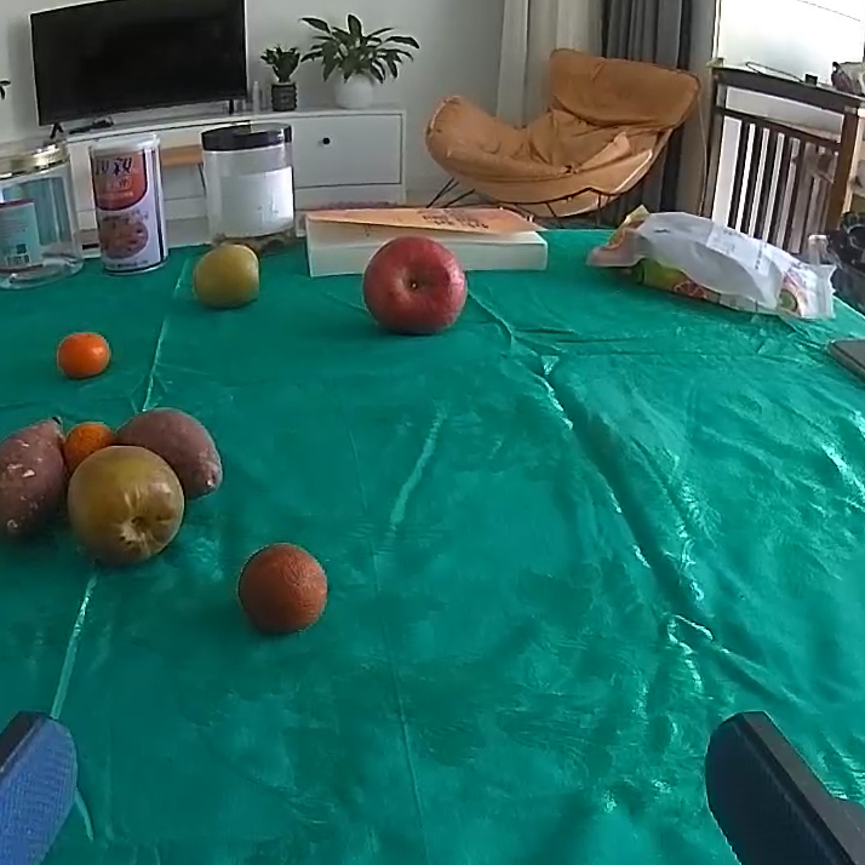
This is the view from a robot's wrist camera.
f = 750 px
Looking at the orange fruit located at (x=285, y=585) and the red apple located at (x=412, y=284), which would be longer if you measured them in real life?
The red apple.

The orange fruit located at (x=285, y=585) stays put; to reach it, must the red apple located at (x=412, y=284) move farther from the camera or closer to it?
Closer.

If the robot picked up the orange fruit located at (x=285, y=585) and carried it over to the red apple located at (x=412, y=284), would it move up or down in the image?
Up.

